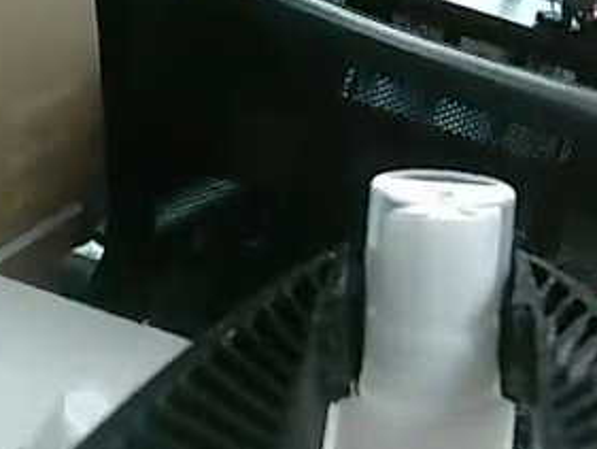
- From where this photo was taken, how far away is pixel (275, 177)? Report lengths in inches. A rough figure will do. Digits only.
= 26
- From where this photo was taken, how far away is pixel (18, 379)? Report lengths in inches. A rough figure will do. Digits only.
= 21
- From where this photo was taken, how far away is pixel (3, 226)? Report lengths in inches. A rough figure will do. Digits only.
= 52
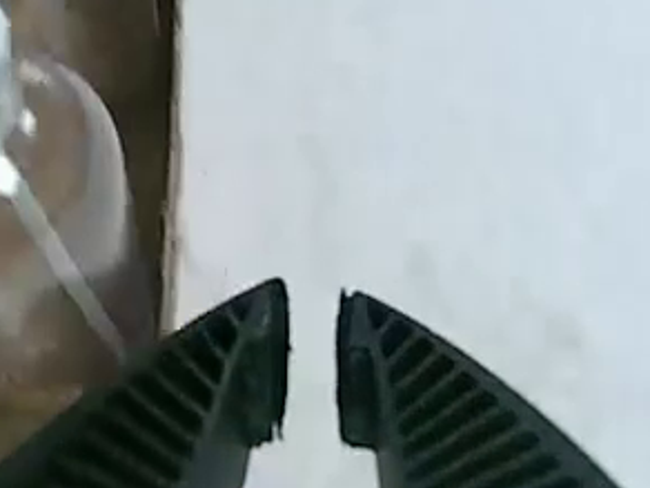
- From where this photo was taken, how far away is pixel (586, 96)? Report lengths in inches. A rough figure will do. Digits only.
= 12
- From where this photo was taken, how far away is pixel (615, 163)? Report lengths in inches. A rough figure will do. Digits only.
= 12
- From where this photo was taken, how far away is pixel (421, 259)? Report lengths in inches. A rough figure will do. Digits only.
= 11
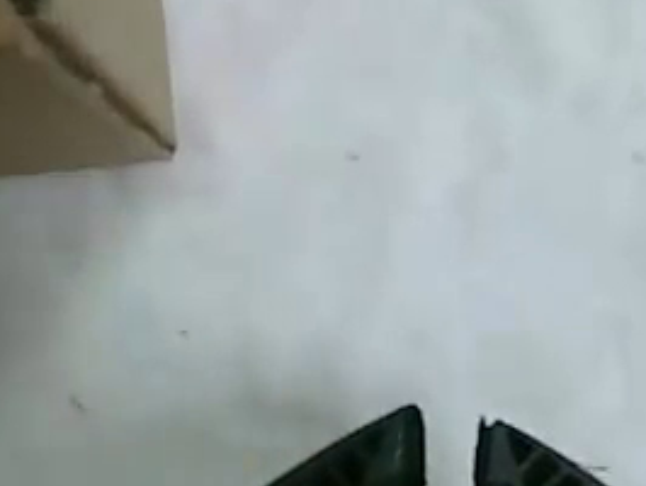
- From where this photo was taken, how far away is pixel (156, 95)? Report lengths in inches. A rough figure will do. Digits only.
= 6
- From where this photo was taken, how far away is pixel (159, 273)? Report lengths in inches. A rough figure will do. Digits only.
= 6
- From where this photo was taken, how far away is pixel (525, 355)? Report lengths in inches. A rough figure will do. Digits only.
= 6
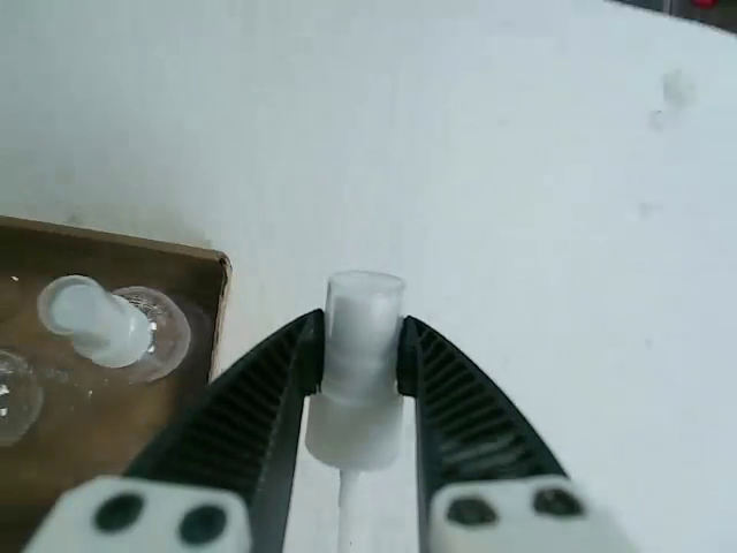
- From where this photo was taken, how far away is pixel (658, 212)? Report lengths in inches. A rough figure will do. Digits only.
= 16
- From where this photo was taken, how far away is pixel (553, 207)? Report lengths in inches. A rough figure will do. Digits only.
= 16
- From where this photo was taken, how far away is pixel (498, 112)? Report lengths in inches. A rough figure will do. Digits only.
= 16
